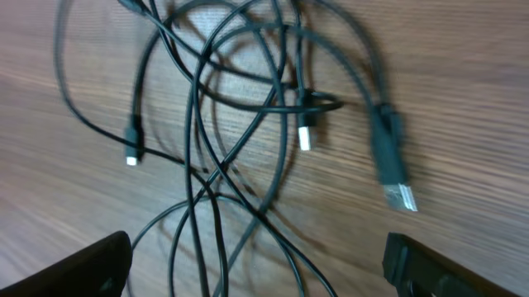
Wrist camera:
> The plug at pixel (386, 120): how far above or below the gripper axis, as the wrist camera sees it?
Up by 2.7 centimetres.
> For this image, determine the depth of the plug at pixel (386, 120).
About 13.7 centimetres.
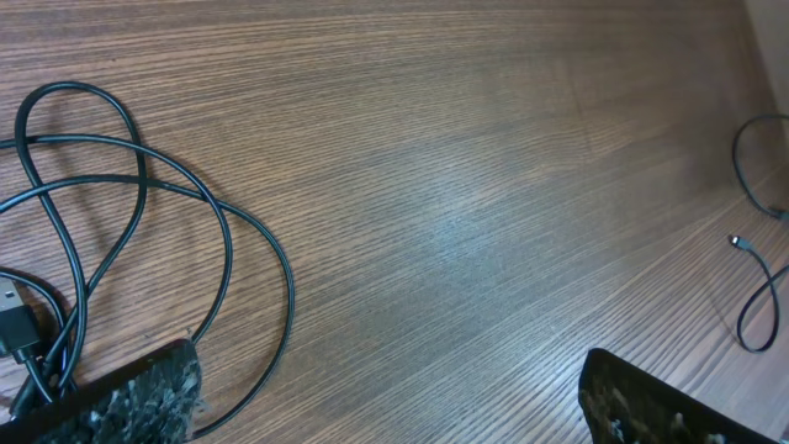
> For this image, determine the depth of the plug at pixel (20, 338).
About 15.9 centimetres.
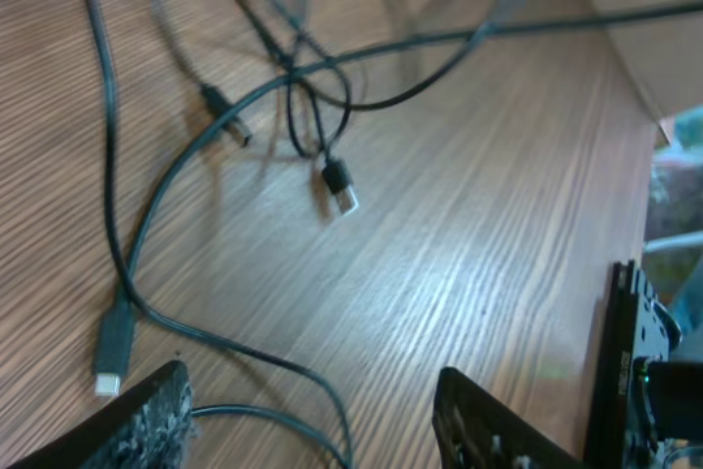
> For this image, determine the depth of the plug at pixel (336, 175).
About 24.0 centimetres.
